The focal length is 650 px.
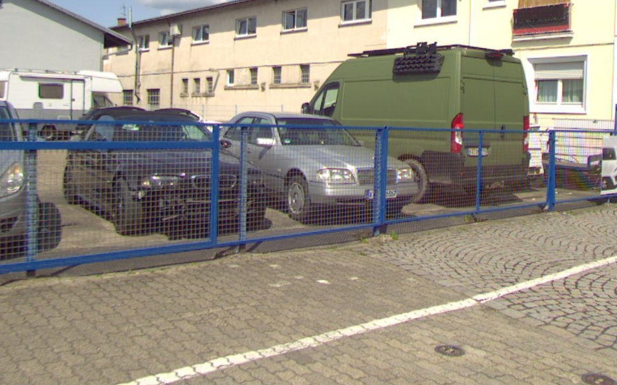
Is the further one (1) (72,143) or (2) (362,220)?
(2) (362,220)

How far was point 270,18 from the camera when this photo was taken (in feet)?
105

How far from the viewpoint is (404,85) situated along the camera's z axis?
1087cm

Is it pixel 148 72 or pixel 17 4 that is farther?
pixel 148 72

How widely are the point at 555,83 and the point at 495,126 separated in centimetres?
1374

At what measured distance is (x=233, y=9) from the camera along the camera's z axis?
34610mm

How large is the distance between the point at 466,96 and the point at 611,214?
9.26ft

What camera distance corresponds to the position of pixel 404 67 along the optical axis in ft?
35.5

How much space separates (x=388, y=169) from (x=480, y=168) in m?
1.80

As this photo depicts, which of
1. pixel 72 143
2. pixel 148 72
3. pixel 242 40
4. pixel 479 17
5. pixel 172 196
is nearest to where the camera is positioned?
pixel 72 143

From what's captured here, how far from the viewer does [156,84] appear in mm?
41652

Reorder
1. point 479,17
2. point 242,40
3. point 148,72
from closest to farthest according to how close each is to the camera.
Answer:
point 479,17, point 242,40, point 148,72

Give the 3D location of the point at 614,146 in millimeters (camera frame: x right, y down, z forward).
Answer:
(5387, -786, 11393)

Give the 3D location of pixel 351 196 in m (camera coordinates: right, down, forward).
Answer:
(0.50, 0.04, 7.63)

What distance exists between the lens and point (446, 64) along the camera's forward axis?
1019cm

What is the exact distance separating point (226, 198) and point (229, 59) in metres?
28.9

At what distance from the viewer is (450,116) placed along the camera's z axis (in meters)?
10.1

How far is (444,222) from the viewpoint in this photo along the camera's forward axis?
8944 mm

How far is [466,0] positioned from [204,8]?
682 inches

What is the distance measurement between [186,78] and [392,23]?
55.1 ft

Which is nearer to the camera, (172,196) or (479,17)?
(172,196)

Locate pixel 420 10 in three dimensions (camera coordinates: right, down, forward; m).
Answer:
(4.41, -6.87, 24.93)

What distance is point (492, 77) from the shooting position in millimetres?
10560
